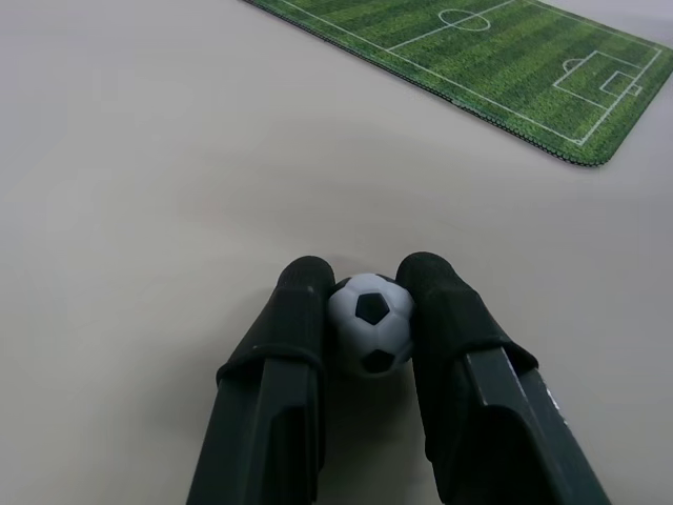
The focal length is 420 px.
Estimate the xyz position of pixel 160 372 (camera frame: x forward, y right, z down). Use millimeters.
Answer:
(86, -37, 25)

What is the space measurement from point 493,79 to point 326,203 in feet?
0.40

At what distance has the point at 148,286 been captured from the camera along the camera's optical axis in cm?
10.0

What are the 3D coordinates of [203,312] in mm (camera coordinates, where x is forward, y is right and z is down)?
(97, -31, 14)

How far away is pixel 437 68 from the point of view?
0.20 m

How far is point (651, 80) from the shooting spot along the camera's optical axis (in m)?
0.21

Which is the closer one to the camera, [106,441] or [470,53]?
[106,441]

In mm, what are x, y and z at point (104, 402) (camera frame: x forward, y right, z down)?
(81, -46, 29)

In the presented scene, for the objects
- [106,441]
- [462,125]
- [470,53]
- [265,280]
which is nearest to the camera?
[106,441]

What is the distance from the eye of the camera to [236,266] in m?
0.11

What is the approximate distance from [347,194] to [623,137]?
126mm

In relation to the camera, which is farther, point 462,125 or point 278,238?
point 462,125

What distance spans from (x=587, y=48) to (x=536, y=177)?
0.14 meters

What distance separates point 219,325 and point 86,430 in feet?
0.10

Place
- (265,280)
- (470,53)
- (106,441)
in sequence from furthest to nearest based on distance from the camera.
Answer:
1. (470,53)
2. (265,280)
3. (106,441)

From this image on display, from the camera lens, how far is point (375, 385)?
88 millimetres

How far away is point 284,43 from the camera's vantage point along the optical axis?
197mm

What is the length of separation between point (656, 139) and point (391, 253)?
0.14 meters

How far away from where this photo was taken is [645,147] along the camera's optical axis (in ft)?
0.55

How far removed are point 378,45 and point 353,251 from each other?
0.14 metres

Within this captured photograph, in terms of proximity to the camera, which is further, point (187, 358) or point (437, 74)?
point (437, 74)

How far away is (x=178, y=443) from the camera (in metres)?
0.08

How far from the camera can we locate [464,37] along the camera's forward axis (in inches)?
8.70
